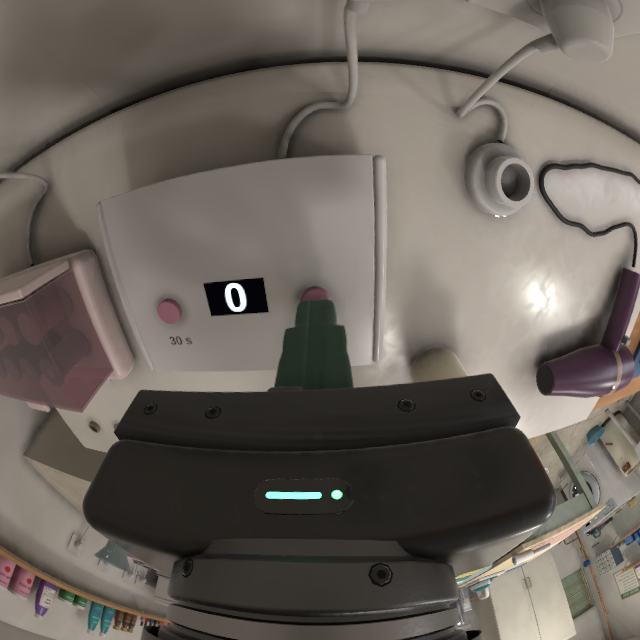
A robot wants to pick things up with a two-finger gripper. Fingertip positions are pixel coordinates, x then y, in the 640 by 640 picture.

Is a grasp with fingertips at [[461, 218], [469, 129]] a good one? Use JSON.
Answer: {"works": false, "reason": "slips"}

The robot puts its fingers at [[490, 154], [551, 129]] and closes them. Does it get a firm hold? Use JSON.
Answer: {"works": false, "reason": "finger_hits_object"}

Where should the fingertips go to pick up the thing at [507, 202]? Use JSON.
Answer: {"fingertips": [[489, 227], [494, 132]]}

